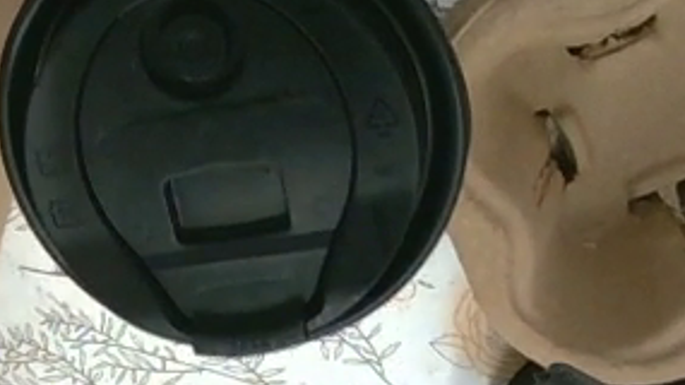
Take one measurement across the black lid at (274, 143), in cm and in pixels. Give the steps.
Physical size ≈ 8.5 cm
Endpoints: (19, 15), (442, 227)
Size in the image = √((442 − 19)² + (227 − 15)²) = 473 px
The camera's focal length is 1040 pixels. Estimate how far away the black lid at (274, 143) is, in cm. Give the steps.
Distance = focal length × physical size / size in the image = 1040 × 8.5 / 473 = 18.7 cm
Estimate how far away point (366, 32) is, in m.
0.173
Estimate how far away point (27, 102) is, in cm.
18.6
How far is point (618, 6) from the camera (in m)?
0.221
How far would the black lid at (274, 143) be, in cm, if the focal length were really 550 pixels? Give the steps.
Distance = focal length × physical size / size in the image = 550 × 8.5 / 473 = 9.9 cm
